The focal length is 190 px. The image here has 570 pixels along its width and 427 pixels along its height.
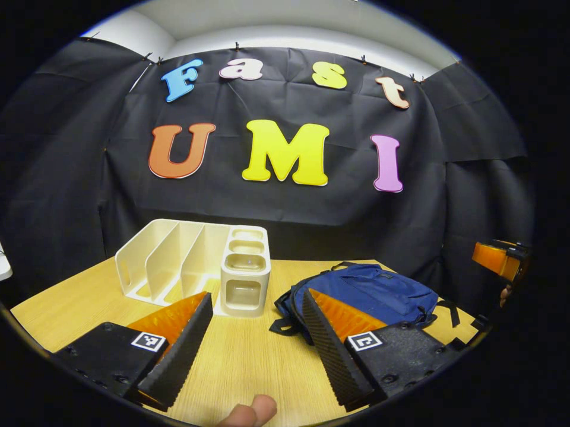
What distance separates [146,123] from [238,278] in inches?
36.77

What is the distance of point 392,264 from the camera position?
2.530 ft

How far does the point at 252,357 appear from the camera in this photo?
0.809ft

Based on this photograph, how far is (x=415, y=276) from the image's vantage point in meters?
0.717

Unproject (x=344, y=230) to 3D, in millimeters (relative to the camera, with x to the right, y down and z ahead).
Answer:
(267, 85, 814)

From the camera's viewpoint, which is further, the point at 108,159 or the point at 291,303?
the point at 108,159

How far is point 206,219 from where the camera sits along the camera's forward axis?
735 millimetres

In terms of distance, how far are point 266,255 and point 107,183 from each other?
34.67 inches

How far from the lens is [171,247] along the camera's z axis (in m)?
0.451

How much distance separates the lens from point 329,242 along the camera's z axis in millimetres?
825

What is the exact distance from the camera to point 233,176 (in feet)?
2.460

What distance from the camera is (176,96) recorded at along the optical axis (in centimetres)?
67.0

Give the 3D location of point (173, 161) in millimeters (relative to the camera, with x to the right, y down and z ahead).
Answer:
(-487, -270, 696)

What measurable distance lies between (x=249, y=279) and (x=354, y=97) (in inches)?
40.76

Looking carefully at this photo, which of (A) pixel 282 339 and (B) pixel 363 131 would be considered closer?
(A) pixel 282 339

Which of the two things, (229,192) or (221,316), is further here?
(229,192)

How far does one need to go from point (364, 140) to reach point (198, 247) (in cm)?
85.5
